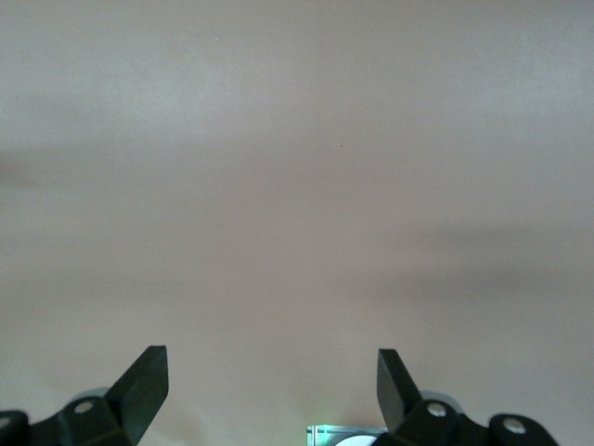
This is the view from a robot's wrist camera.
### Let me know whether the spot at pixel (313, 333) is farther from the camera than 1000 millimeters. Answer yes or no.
No.

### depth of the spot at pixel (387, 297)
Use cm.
About 60.8 centimeters.

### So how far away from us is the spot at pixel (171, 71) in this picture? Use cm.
About 54.7 centimeters.

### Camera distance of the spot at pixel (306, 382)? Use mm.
About 654 millimeters.

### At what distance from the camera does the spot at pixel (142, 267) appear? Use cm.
About 62.2 centimeters.

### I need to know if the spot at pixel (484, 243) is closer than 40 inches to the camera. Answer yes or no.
Yes.

